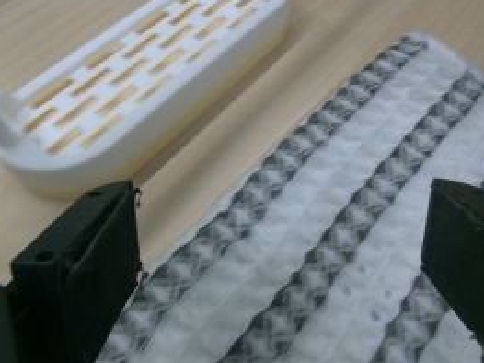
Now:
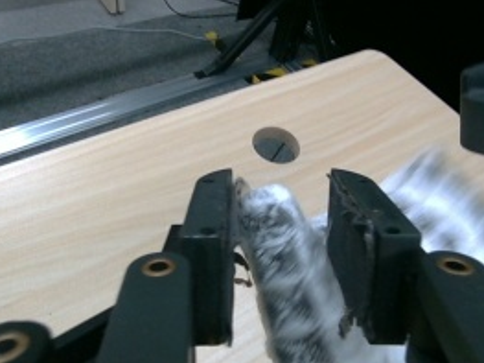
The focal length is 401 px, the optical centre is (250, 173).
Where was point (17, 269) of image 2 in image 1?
out of view
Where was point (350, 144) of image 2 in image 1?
out of view
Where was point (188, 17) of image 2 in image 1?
out of view
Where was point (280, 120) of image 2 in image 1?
out of view
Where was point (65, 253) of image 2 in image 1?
out of view
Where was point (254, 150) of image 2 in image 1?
out of view
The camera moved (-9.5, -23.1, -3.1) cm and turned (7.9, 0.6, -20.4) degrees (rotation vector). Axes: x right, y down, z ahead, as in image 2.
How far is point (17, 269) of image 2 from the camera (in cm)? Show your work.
Same point in image 1: out of view, so can't triangulate
Depth by eye ≈ 28.1 cm
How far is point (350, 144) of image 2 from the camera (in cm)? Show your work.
Same point in image 1: out of view, so can't triangulate
Depth by eye ≈ 42.6 cm
